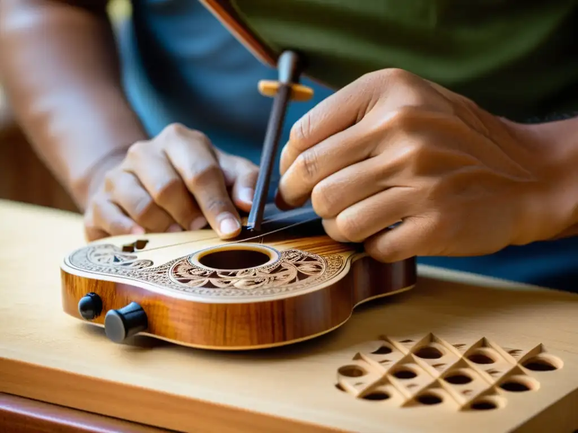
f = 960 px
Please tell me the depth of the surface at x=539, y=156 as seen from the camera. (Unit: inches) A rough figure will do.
23in
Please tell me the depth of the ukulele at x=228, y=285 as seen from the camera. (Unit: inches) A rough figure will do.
19in
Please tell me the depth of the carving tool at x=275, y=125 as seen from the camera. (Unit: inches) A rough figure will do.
24in
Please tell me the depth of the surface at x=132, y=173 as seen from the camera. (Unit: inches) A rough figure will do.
25in
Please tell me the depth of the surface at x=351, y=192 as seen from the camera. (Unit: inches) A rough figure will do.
21in
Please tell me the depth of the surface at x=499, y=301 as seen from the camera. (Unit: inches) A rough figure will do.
22in
